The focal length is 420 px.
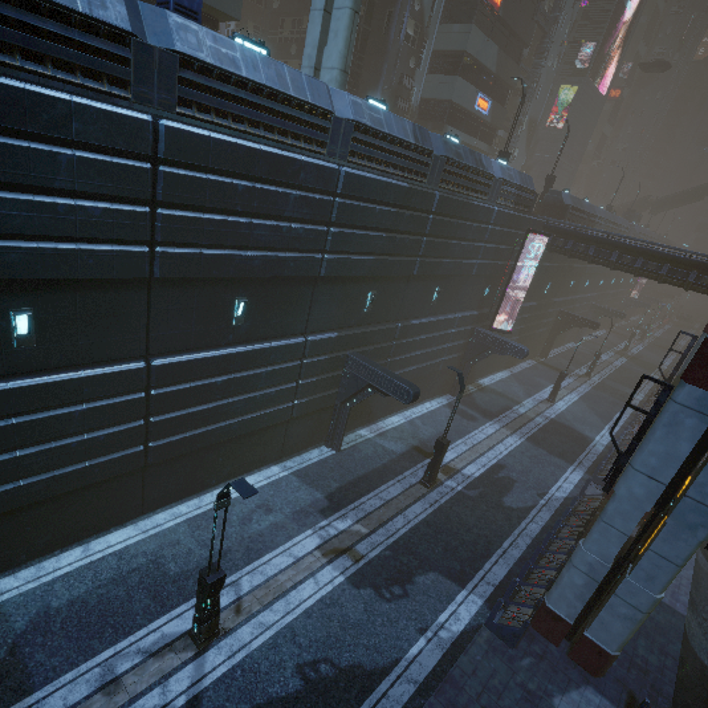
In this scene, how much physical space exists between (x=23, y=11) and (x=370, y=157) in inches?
406

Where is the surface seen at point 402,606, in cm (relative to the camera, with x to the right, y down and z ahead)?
(152, 804, 1315)

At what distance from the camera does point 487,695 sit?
11.3 meters

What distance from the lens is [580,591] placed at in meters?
12.4

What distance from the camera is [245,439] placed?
16.2 m

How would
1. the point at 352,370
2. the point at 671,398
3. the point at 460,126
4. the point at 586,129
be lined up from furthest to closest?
1. the point at 586,129
2. the point at 460,126
3. the point at 352,370
4. the point at 671,398

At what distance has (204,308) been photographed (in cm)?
1248

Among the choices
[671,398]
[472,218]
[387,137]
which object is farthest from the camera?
[472,218]

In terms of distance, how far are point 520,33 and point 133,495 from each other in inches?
1631

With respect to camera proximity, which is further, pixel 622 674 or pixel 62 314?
pixel 622 674

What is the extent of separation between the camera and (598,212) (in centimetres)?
3900

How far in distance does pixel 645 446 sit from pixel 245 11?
1687 inches

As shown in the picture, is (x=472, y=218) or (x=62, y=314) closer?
(x=62, y=314)

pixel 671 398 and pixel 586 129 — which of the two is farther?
pixel 586 129

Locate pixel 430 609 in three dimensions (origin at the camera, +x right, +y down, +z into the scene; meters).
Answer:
(2.43, 8.21, 13.31)

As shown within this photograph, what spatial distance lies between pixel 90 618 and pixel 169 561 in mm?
2418

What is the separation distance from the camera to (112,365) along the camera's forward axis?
11.0 metres

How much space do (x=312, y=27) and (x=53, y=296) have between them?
1363 cm

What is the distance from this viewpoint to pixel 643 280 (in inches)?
2824

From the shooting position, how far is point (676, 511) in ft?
34.9

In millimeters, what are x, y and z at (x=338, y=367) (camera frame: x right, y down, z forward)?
(-684, 643, 18369)

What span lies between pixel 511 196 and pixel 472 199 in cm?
435

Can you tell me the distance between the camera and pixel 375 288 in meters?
18.3
